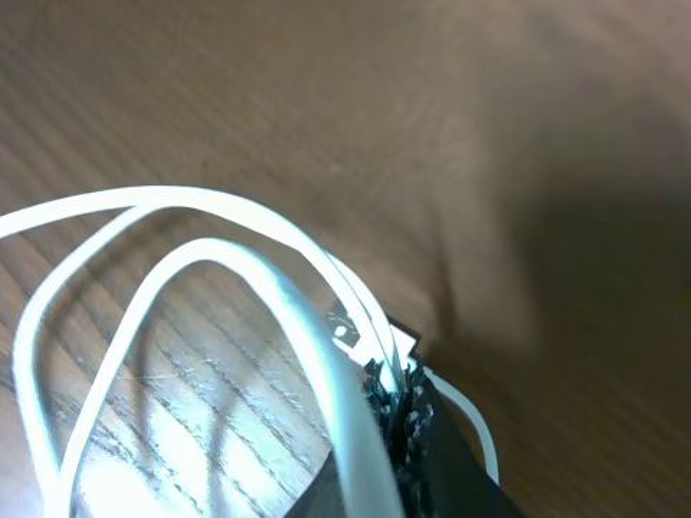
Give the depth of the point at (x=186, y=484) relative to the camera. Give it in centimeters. 12.7 centimeters.
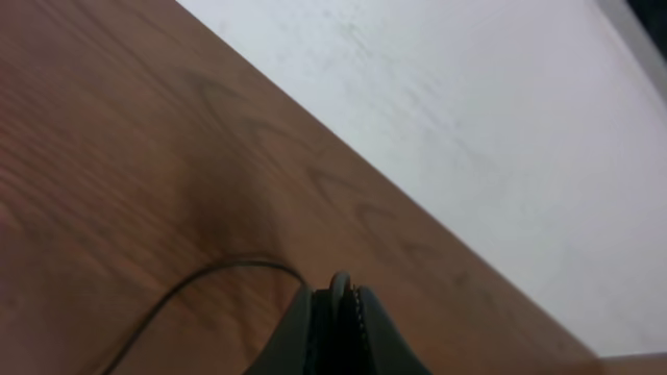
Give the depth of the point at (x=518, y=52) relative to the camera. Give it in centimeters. 40.9 centimeters.
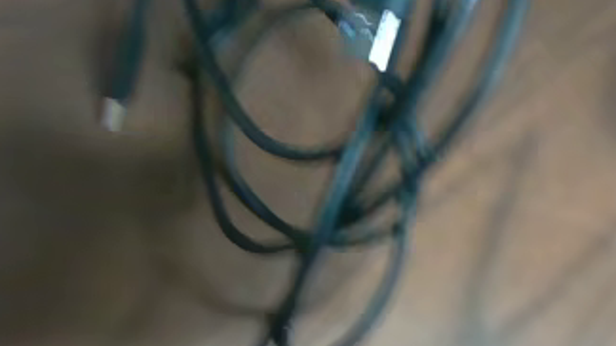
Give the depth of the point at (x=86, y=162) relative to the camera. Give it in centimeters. 26.5 centimeters.
